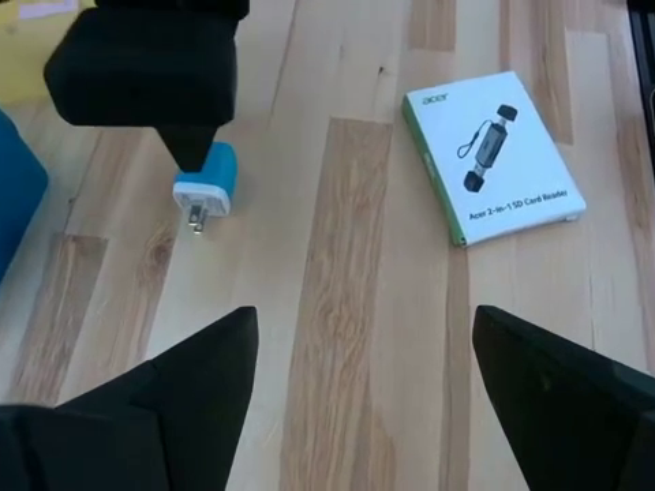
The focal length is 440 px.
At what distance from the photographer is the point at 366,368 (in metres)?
0.26

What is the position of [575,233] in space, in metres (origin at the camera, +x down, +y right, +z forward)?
(-0.008, 0.168, 0.297)

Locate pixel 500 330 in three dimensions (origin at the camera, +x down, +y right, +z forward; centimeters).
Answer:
(1.8, 3.6, 9.2)

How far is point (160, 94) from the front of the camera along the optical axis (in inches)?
6.03

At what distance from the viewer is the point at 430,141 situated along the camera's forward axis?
11.97 inches

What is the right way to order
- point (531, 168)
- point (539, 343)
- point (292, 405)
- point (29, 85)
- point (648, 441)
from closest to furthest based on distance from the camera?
point (648, 441) → point (539, 343) → point (292, 405) → point (531, 168) → point (29, 85)

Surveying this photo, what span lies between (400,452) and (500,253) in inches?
5.52

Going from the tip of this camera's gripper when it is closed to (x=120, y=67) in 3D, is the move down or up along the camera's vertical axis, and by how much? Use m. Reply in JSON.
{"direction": "up", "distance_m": 0.079}

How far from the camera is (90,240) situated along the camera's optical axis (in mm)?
292

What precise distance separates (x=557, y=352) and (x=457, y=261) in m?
0.21

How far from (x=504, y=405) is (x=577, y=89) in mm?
337

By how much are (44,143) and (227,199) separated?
154mm

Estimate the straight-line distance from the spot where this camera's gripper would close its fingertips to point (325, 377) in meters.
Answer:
0.16

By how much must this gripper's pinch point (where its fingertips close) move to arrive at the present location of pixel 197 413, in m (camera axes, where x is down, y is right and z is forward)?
(0.007, -0.031, -0.040)

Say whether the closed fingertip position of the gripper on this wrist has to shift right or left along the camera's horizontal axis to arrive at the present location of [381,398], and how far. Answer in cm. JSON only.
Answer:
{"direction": "right", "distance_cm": 2.1}

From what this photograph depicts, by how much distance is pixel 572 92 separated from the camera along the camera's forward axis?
34.3 centimetres

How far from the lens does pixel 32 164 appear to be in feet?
0.94

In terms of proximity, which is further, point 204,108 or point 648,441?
point 204,108

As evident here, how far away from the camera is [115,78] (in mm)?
147

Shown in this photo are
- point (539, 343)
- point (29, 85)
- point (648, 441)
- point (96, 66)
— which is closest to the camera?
point (648, 441)

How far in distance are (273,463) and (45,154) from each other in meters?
0.27

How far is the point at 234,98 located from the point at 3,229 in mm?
204

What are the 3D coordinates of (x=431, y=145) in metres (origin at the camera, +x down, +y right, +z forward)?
(-0.069, 0.071, 0.303)

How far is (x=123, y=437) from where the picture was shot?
0.05 metres

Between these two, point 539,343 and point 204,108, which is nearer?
point 539,343

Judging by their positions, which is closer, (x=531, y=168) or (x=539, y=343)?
(x=539, y=343)

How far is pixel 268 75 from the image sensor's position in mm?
344
